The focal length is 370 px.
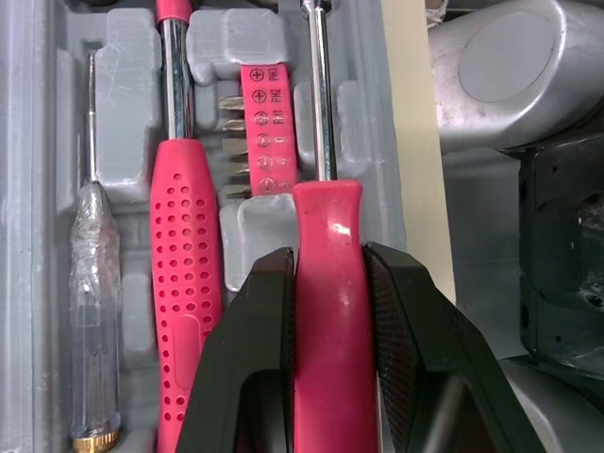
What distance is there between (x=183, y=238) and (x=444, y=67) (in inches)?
8.82

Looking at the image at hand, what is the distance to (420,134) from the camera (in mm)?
148

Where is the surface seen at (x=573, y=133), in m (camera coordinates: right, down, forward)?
(0.166, -0.056, 0.216)

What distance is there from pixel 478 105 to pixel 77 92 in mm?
226

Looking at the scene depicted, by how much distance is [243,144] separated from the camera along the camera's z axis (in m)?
0.130

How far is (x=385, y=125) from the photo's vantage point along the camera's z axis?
0.129 metres

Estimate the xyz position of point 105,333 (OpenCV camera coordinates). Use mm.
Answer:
(-63, 35, 123)

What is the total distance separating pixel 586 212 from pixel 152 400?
0.694 feet

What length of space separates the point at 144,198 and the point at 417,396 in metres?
0.106

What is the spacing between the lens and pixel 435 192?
146 mm

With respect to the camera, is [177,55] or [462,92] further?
[462,92]

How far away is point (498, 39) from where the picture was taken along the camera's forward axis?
230 mm

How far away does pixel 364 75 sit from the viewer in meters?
0.132

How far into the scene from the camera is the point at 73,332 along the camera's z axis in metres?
0.120

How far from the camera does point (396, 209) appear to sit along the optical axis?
0.408 feet

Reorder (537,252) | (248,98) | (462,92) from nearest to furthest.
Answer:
1. (248,98)
2. (537,252)
3. (462,92)

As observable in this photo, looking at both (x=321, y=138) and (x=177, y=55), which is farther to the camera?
(x=177, y=55)

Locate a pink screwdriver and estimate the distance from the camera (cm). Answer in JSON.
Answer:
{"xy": [327, 320], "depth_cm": 8.2}
